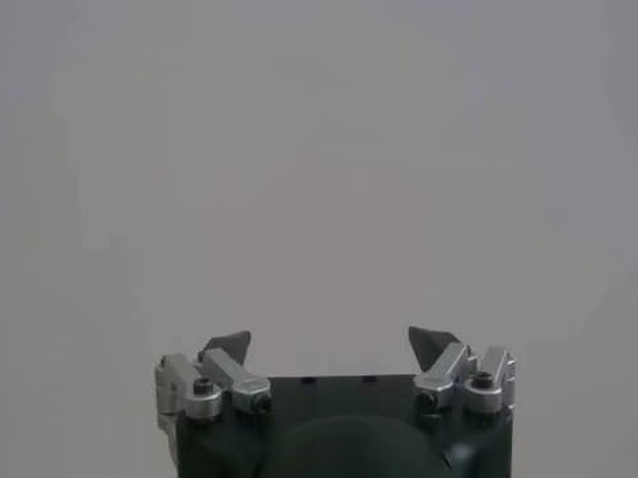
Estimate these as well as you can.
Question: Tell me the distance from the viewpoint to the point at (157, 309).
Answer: Around 44.3 centimeters

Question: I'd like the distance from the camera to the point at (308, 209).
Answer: Around 44.8 centimeters

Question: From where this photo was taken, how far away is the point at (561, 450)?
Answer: Around 42.3 centimeters

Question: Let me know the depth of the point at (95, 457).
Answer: Around 43.7 centimeters

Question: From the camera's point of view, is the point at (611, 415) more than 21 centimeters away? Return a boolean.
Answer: True

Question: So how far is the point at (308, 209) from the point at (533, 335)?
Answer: Around 27.2 centimeters

